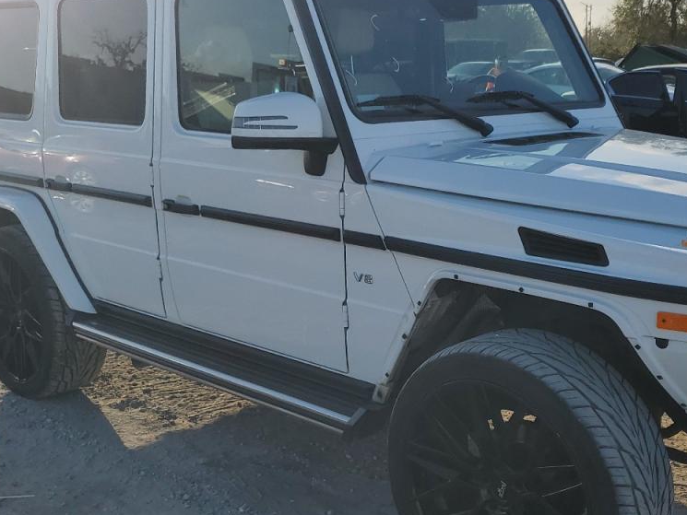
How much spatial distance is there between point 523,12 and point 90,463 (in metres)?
2.90

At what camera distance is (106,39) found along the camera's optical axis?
4.24 metres

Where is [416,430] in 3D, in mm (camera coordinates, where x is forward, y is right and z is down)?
(2947, 241, 574)

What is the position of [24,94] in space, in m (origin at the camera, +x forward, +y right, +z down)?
(4.79, -1.61, -0.82)

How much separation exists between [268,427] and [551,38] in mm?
2362

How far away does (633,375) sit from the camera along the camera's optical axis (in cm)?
282

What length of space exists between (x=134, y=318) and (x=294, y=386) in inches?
48.7

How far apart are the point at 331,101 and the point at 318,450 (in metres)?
1.86

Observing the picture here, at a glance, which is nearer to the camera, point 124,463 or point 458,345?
point 458,345

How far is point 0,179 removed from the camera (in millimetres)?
4989

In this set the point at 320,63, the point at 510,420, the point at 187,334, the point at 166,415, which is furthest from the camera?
the point at 166,415

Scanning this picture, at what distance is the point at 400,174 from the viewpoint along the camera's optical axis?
120 inches

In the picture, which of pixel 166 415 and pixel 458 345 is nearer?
pixel 458 345

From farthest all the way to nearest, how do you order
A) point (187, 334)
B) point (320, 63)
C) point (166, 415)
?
point (166, 415) > point (187, 334) > point (320, 63)

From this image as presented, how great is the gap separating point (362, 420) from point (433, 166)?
3.09 ft

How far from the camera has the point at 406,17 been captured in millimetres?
3517

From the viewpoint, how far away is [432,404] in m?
2.87

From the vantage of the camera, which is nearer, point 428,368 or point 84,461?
point 428,368

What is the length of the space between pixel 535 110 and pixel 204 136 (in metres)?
1.36

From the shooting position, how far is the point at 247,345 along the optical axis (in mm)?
3781

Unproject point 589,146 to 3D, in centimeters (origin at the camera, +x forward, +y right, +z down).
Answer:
(336, 94, -42)

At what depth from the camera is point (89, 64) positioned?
435cm

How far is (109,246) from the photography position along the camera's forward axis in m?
4.37
